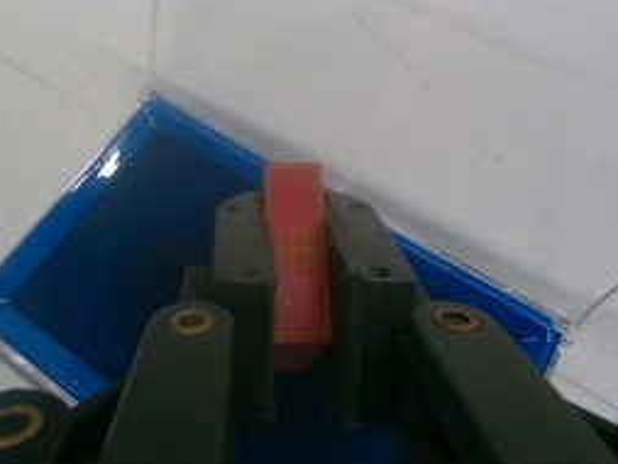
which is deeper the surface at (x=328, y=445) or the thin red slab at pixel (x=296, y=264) the surface at (x=328, y=445)
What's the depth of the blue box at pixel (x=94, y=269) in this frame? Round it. approx. 5 inches
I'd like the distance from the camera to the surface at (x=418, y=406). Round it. approx. 3 inches
